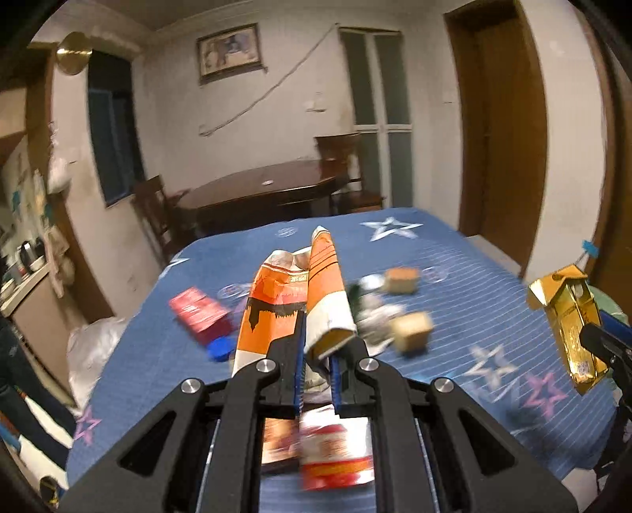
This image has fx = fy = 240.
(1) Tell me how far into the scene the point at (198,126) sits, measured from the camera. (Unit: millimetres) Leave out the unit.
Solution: 1818
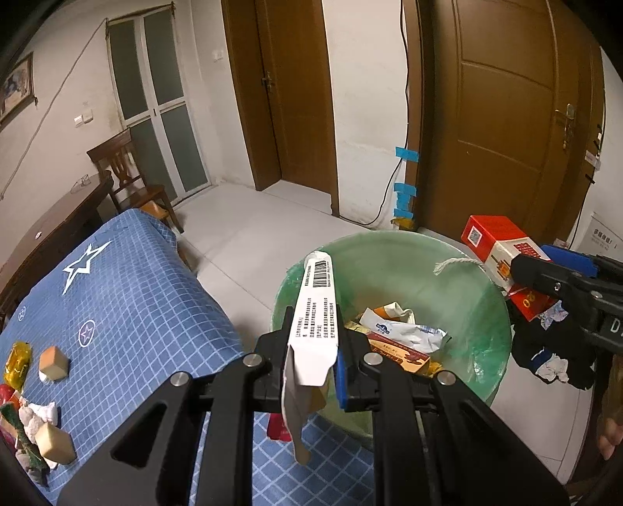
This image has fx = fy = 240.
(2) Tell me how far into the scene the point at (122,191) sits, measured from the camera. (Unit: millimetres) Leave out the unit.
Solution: 1515
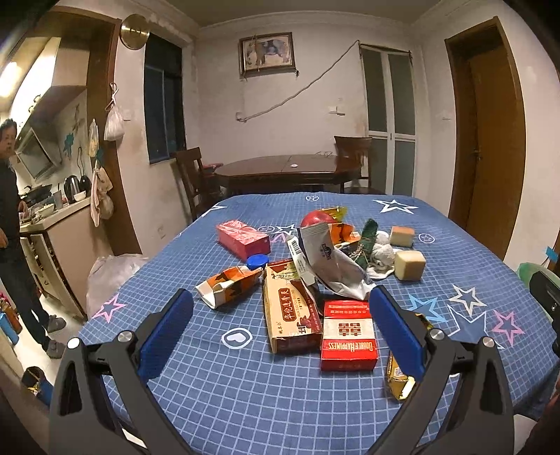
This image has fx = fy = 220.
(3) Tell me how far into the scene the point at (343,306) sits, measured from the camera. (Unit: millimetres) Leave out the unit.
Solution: 232
